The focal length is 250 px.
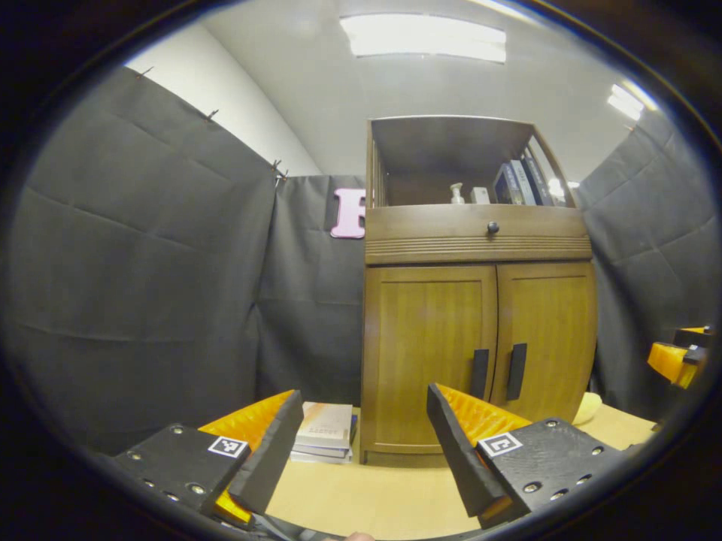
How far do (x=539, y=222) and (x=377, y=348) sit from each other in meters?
0.535

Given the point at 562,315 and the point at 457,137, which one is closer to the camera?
the point at 562,315

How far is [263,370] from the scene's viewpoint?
0.998m

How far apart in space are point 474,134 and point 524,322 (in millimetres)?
766

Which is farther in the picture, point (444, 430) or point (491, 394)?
point (491, 394)

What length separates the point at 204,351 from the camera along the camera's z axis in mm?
723

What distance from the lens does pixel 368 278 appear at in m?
0.533

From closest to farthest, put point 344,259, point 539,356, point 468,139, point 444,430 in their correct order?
point 444,430 < point 539,356 < point 468,139 < point 344,259

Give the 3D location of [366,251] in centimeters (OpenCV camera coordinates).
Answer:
(1.3, -5.0, 54.8)

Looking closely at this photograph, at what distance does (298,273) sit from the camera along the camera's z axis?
3.471ft

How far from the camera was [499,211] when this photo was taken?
510mm

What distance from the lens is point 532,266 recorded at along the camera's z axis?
0.450 meters

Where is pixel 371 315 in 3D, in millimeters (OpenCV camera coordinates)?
(24, 113, 517)

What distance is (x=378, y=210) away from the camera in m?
0.569

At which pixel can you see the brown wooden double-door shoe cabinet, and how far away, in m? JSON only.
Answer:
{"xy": [477, 301], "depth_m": 0.478}

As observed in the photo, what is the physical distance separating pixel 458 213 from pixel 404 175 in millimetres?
547

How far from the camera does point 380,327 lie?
20.03 inches

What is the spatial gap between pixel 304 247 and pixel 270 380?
0.749 metres
